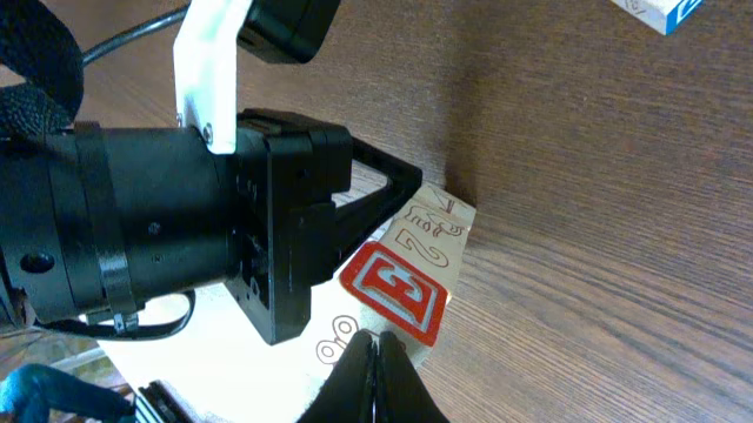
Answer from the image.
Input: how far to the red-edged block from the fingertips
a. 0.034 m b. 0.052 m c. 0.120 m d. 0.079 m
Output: a
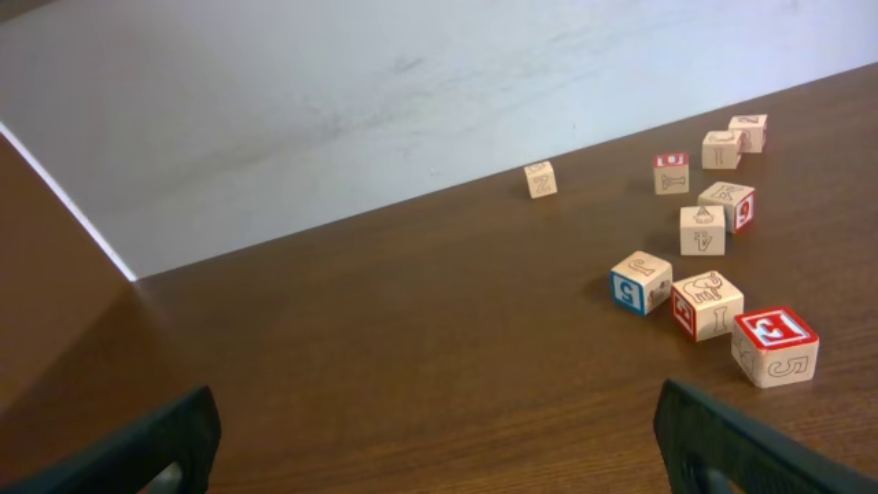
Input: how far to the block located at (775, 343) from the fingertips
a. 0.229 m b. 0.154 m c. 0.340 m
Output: a
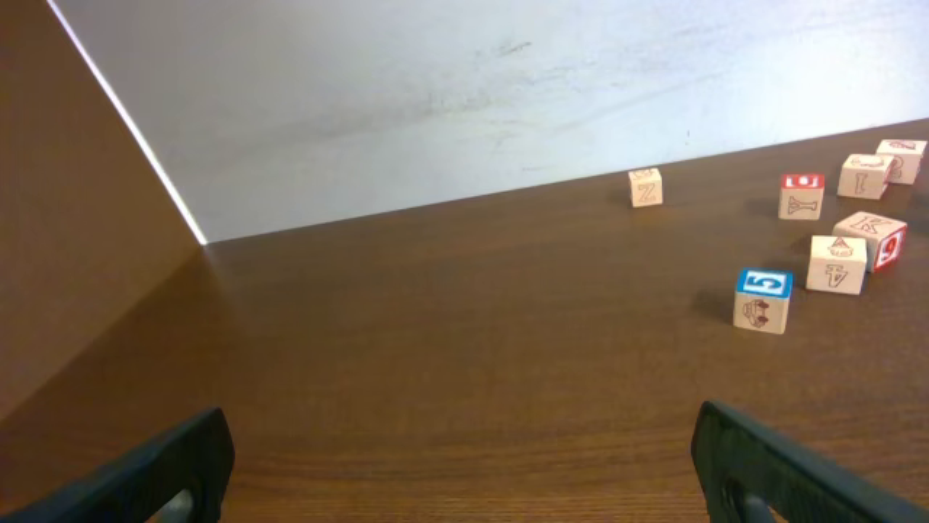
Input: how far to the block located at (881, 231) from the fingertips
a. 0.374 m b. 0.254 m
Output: a
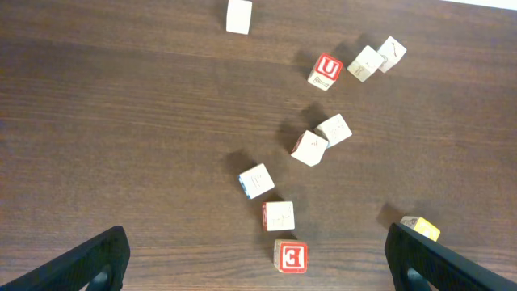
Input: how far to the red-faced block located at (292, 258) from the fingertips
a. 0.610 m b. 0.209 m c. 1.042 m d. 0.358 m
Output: b
